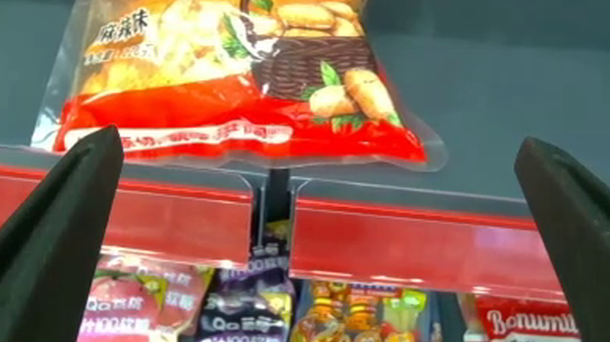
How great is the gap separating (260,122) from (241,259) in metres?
0.070

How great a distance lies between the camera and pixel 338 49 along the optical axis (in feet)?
0.795

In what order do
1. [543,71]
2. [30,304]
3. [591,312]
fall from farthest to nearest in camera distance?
[543,71], [591,312], [30,304]

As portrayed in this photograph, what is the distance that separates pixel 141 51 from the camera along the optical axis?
247 mm

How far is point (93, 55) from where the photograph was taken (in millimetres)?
262

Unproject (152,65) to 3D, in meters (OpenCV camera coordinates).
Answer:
(-0.074, -0.051, 0.245)

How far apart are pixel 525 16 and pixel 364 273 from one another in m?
0.233

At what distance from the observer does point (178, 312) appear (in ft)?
2.021

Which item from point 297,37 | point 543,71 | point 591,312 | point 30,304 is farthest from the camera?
point 543,71

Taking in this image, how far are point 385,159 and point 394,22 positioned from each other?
0.138m

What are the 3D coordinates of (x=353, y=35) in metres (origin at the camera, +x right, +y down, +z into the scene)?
(0.023, -0.064, 0.244)

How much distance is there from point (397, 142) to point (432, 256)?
2.26 inches

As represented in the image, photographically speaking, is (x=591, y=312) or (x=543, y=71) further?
(x=543, y=71)

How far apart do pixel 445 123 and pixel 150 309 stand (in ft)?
1.523

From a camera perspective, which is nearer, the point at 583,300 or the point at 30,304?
the point at 30,304

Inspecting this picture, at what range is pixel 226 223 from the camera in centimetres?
25.5

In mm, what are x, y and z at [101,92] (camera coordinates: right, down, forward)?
(-103, -40, 255)

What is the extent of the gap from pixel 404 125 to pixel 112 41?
0.153 m

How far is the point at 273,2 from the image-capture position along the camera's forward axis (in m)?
0.240

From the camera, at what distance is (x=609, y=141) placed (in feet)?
0.943

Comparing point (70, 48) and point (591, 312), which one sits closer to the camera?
point (591, 312)

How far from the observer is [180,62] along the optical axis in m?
0.242

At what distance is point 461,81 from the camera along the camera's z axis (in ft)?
1.028
